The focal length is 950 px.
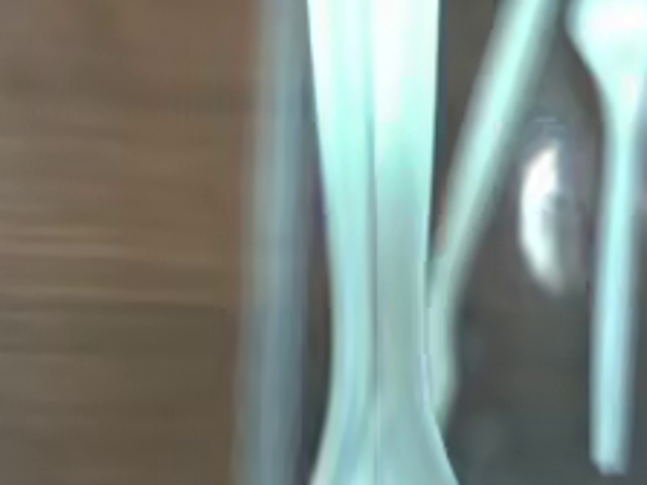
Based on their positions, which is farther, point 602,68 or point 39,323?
point 602,68

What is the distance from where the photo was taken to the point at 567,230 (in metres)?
0.274

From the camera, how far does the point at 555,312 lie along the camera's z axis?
274mm

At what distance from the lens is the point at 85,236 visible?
25.5 cm

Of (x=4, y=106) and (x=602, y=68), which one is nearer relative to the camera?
(x=4, y=106)

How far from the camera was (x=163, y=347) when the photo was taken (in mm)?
258

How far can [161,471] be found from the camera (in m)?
0.258

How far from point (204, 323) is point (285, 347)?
2.3 centimetres

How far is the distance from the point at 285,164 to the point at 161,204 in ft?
0.116

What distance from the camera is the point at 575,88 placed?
0.274 metres

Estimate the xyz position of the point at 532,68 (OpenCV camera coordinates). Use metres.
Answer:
(0.061, -0.050, 0.272)

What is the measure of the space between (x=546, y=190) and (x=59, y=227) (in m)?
0.136

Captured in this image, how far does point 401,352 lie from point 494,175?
0.652ft

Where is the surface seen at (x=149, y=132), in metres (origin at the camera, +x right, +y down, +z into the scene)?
(-0.046, -0.029, 0.257)

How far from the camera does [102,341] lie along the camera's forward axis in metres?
0.256

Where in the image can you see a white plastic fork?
(364, 187)

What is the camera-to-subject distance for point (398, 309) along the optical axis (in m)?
0.078
